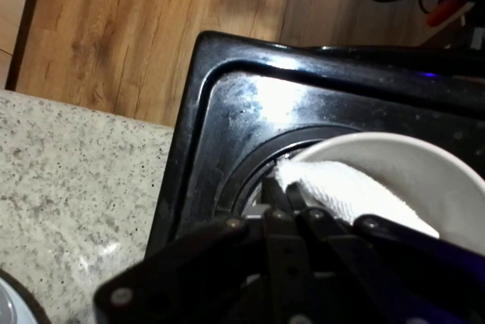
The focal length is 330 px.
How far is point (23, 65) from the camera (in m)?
1.31
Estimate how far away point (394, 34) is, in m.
1.20
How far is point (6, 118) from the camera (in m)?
0.35
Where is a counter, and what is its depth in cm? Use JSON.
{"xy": [85, 180], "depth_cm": 33.3}
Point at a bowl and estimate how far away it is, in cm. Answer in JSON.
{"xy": [451, 194], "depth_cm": 19.0}
